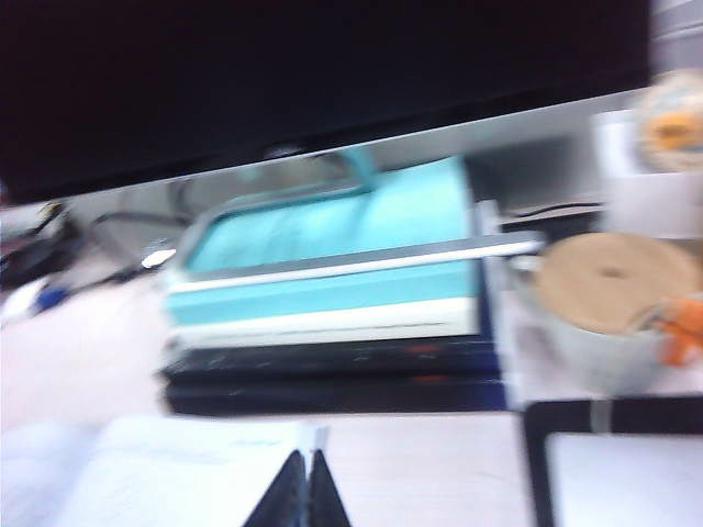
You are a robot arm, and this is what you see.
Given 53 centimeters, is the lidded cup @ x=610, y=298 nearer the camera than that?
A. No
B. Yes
B
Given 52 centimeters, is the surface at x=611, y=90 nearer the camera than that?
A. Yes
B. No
A
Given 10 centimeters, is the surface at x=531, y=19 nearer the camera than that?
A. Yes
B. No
B
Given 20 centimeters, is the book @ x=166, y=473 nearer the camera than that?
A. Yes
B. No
B
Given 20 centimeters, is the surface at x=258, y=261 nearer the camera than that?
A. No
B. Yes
A
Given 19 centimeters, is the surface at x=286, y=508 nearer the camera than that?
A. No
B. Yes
B
